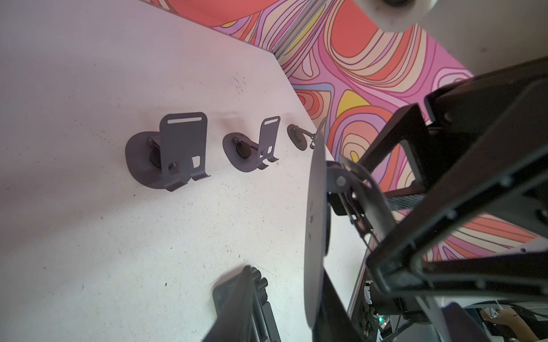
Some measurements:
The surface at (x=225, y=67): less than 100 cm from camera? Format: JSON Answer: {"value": true}
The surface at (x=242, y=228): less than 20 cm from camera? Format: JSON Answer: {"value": false}
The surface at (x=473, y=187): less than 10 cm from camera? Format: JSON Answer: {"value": true}
